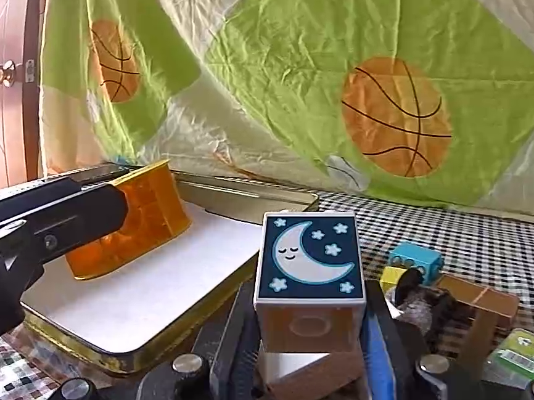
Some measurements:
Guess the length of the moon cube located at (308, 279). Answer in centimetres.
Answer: 4.6 cm
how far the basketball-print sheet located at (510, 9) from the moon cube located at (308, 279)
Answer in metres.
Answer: 0.484 m
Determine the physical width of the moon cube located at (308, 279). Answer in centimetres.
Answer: 3.0 cm
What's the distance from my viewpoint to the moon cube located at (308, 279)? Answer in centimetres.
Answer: 10.5 cm
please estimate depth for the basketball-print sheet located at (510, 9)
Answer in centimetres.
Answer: 40.6 cm
